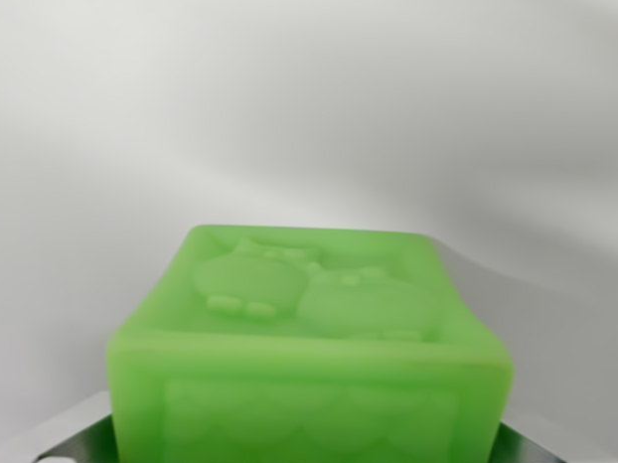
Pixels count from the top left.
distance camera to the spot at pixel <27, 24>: 95 mm
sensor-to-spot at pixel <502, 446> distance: 87 mm
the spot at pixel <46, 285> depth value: 111 mm
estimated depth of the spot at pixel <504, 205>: 105 mm
